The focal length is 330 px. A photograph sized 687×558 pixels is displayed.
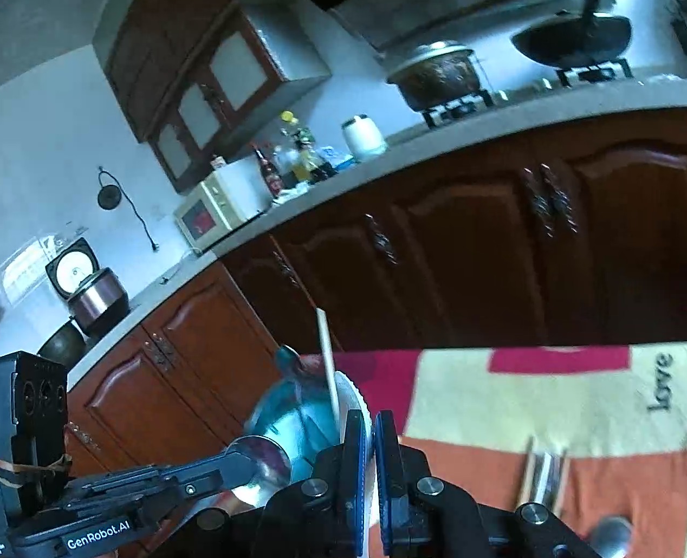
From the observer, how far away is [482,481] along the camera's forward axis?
25.9 cm

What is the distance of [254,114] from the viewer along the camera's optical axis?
122.2 cm

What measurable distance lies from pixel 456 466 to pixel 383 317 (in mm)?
704

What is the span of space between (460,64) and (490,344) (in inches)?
28.86

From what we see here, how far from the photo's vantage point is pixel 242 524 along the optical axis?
6.3cm

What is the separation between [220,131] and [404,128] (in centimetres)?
78.0

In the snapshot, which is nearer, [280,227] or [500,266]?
[500,266]

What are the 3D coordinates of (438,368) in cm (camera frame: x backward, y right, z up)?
(-37.6, 11.3, -10.5)

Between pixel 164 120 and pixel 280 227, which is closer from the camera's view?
pixel 280 227

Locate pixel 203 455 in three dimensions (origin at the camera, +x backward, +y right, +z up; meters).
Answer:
(-1.118, -0.577, -0.680)

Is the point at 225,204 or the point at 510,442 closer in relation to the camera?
the point at 510,442

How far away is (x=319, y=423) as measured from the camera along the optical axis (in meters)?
0.321

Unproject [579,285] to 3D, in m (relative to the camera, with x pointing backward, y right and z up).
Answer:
(-0.585, 0.500, 0.007)

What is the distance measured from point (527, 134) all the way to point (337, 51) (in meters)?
0.978

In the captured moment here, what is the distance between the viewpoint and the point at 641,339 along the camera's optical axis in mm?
528

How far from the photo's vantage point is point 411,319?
3.048ft

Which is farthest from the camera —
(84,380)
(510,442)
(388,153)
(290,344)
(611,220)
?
(290,344)

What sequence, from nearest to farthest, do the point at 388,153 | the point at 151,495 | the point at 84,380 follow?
the point at 151,495 → the point at 388,153 → the point at 84,380

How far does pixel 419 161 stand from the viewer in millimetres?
648

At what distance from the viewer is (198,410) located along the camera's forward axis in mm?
1149

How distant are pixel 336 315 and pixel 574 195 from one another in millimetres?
805

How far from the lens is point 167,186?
170.8 centimetres

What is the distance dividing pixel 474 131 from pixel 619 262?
15.15 inches
